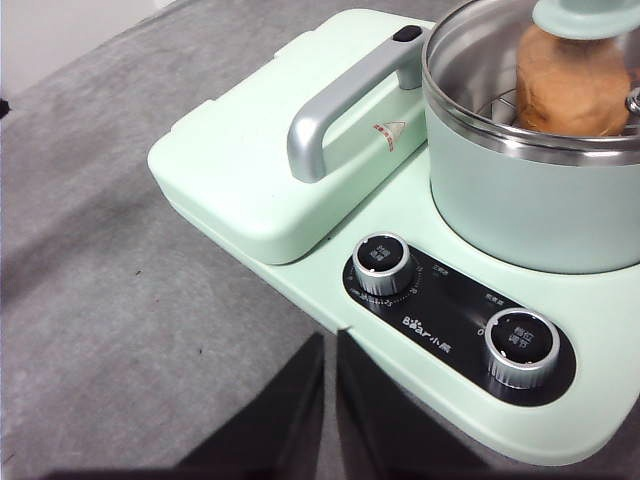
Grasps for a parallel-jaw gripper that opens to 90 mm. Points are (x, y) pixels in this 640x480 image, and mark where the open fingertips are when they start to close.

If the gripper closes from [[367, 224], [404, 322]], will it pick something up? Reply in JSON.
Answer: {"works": true}

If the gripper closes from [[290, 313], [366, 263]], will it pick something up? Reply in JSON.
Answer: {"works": false, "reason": "finger_hits_object"}

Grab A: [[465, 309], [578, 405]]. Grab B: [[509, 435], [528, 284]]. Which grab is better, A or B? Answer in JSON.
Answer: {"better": "A", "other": "blocked"}

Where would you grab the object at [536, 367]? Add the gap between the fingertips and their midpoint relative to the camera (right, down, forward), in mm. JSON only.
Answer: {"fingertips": [[460, 335], [579, 372]], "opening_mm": 55, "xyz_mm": [93, 56, 222]}

